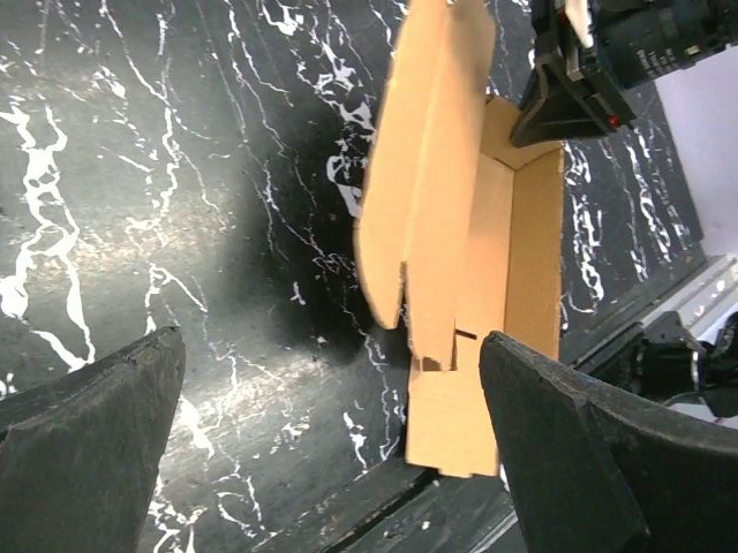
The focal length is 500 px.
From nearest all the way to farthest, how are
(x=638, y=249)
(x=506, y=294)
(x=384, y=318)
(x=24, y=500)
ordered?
(x=24, y=500) < (x=384, y=318) < (x=506, y=294) < (x=638, y=249)

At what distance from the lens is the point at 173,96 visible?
0.30 meters

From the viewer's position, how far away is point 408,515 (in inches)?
14.18

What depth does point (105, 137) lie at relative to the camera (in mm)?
275

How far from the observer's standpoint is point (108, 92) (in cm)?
27.9

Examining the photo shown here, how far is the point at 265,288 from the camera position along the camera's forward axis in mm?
318

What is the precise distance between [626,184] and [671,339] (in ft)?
0.60

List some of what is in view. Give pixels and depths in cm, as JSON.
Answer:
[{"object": "box", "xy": [459, 232], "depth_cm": 32.6}]

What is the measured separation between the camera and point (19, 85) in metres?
0.25

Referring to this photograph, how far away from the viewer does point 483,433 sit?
1.324ft

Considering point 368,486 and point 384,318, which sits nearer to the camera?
point 384,318

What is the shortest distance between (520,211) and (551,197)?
0.03 m

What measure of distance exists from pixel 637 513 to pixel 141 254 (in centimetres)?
26.9

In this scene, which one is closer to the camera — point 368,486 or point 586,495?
point 586,495

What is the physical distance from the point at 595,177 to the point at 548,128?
0.641 ft

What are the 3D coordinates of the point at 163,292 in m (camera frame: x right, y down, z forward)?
(-0.119, 0.009, 0.281)

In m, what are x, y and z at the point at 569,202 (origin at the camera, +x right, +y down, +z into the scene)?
(0.204, -0.076, 0.523)

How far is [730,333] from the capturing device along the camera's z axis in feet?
1.52
